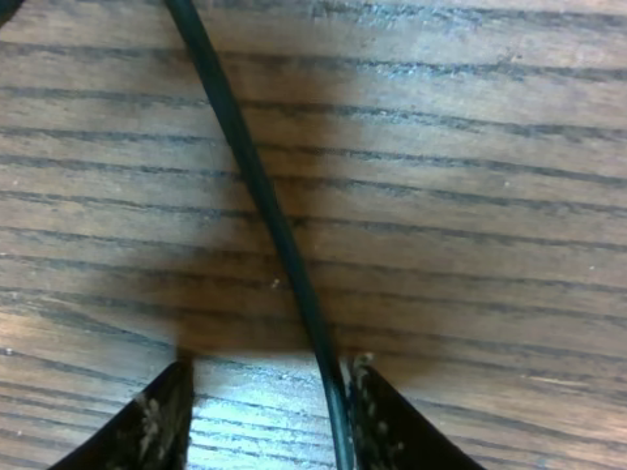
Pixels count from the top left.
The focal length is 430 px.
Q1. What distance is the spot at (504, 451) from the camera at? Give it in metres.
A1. 0.106

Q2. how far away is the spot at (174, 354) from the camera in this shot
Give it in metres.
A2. 0.093

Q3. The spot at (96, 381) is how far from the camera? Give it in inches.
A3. 3.7

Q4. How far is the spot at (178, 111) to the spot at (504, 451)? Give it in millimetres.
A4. 108

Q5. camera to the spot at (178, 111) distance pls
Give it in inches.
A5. 3.1

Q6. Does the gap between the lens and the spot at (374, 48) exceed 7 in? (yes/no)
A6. no

